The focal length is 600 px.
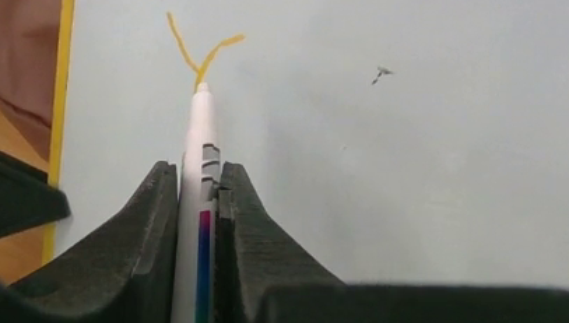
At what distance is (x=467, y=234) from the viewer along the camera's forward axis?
0.213 metres

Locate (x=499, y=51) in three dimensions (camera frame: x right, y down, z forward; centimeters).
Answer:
(6.7, -3.5, 19.2)

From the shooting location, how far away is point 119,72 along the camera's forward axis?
0.238m

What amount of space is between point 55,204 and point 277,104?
0.120 meters

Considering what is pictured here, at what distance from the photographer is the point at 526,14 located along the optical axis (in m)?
0.187

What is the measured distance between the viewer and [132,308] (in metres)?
0.071

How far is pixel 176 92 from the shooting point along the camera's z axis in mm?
233

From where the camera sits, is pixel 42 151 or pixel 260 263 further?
pixel 42 151

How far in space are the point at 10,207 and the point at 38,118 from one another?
98mm

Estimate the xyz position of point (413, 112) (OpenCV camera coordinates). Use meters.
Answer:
(0.043, -0.017, 0.206)

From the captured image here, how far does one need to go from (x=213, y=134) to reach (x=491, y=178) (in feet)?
0.318

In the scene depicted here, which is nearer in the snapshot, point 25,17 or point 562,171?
point 562,171

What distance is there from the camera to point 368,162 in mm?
217

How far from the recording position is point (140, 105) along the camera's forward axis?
24.0 centimetres

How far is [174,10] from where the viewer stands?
222mm

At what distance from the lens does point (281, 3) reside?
0.685 ft

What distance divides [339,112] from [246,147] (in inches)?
1.54

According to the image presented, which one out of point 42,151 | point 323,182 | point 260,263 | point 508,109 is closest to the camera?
point 260,263

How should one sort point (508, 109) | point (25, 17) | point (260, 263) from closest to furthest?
point (260, 263) → point (508, 109) → point (25, 17)

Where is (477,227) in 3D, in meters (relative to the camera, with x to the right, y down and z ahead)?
(0.064, 0.021, 0.212)

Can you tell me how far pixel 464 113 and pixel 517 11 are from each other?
3.6cm

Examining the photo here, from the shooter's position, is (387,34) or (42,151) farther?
(42,151)

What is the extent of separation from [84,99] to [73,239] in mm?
72
